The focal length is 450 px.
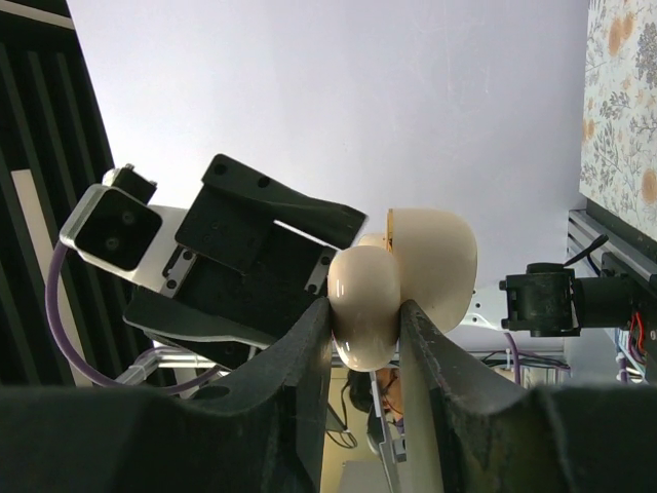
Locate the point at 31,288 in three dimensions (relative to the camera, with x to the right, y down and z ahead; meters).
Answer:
(-1.380, 0.195, 2.186)

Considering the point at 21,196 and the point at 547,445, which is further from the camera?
the point at 21,196

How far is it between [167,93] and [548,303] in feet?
2.55

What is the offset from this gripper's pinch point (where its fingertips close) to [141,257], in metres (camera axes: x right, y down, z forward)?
(-0.127, -0.013, 0.135)

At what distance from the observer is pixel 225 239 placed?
0.864 ft

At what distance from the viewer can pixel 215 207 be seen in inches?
10.64

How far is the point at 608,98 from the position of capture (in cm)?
57.2

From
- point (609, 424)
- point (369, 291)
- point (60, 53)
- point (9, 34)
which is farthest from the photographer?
point (60, 53)

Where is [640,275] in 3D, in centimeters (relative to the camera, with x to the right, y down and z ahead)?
(36.2, 3.4, 48.1)

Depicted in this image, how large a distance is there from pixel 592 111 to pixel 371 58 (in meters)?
0.38

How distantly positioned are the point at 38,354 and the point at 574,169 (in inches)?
96.17

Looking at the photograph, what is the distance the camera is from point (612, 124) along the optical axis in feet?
1.83

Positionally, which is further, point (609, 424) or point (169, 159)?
point (169, 159)

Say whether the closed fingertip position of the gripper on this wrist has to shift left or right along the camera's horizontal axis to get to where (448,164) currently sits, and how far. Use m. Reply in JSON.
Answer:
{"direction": "right", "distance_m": 0.208}

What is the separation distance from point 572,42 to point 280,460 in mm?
833

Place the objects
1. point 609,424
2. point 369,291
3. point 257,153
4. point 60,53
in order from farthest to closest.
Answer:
point 60,53 > point 257,153 > point 369,291 > point 609,424

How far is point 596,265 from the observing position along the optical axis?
0.64 meters

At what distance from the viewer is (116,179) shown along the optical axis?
0.921ft

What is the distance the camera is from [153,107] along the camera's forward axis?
0.90m

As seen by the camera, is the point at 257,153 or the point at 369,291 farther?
the point at 257,153

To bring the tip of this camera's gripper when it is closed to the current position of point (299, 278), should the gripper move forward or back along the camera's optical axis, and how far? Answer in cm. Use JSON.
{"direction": "forward", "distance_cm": 10.5}

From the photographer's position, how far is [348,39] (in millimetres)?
778

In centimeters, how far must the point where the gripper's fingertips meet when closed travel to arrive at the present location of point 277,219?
11.7

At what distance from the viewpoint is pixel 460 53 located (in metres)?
0.74

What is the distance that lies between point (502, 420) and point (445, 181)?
31.80 inches

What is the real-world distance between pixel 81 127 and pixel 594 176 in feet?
7.95

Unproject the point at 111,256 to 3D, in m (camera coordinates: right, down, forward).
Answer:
(-0.128, 0.006, 0.275)
